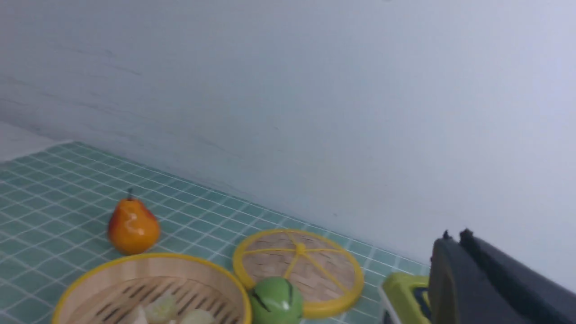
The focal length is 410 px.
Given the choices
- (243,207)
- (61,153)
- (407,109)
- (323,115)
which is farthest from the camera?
(61,153)

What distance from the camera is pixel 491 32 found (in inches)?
24.62

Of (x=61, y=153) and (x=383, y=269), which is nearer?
(x=383, y=269)

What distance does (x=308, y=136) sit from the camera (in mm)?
786

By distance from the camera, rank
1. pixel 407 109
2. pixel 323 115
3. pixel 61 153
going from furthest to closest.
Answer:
pixel 61 153
pixel 323 115
pixel 407 109

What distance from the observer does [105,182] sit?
87.6cm

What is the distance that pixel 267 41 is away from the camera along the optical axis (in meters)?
0.749

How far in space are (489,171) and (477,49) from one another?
0.667 ft

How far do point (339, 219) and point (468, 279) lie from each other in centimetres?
73.9

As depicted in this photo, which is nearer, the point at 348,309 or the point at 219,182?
the point at 348,309

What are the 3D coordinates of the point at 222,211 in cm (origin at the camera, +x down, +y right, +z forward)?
(8.6, -15.1, 83.6)

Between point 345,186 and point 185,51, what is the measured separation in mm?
416

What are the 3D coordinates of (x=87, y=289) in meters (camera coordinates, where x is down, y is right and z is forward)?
(0.148, -0.258, 0.506)

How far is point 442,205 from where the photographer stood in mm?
740

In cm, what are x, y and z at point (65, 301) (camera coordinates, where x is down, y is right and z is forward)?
(15.2, -26.5, 47.2)

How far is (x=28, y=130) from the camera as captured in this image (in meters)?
1.058

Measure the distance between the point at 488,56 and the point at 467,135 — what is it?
0.129 metres

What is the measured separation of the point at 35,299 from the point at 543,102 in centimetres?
78.6

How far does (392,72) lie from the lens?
69.2 centimetres

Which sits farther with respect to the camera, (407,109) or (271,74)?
(271,74)

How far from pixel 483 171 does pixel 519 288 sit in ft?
2.195

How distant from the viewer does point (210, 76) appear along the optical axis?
81.7cm

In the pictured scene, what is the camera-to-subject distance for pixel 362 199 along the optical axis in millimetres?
790
